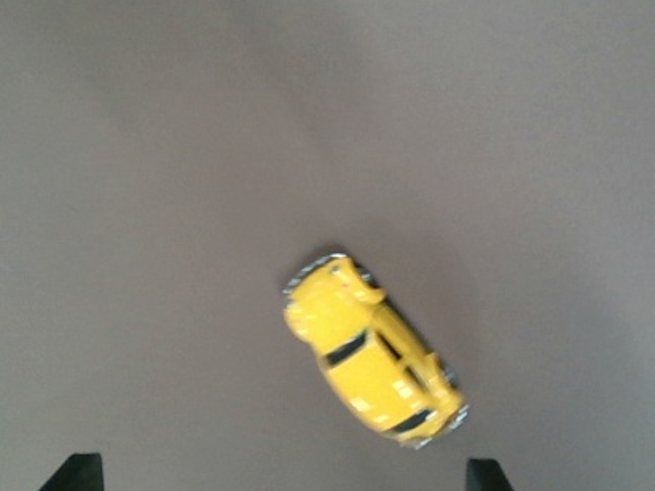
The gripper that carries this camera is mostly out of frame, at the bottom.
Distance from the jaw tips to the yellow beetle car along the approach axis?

About 0.132 m

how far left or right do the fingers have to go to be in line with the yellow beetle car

0.035 m to the right

